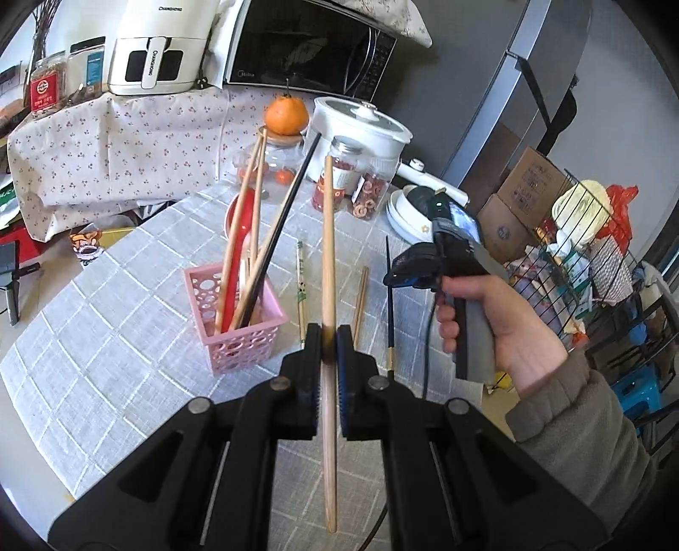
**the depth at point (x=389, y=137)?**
roughly 45.3 cm

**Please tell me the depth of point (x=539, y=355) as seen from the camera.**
roughly 14.9 cm

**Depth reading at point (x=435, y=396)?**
roughly 30.4 cm

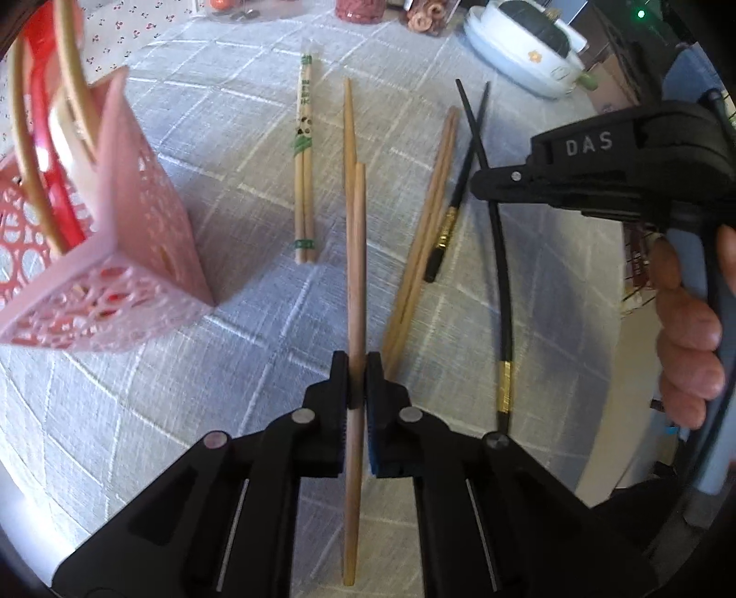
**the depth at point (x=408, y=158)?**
roughly 15.2 cm

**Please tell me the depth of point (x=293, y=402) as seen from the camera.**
roughly 11.3 cm

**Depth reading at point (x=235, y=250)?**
roughly 12.1 cm

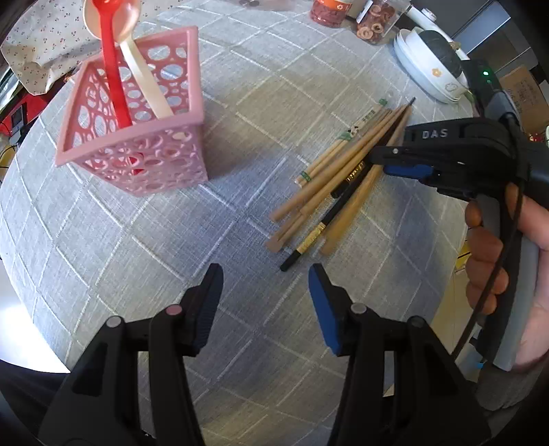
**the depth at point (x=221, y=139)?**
roughly 17.3 cm

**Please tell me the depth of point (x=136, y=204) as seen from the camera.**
roughly 15.4 cm

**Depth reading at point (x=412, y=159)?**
roughly 13.7 cm

